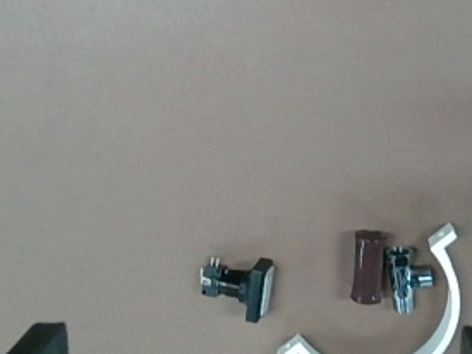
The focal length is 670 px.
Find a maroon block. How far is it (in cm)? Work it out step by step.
Pixel: (366, 263)
Edges: (367, 305), (372, 231)
Size in the image = √((372 − 367)² + (305 − 231)²) = 74 px
Real size ≈ 6.6 cm
Distance = focal length × real size / size in the image = 670 × 6.6 / 74 = 59.8 cm
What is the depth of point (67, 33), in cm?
59.1
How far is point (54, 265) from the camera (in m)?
0.621
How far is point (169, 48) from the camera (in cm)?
59.1
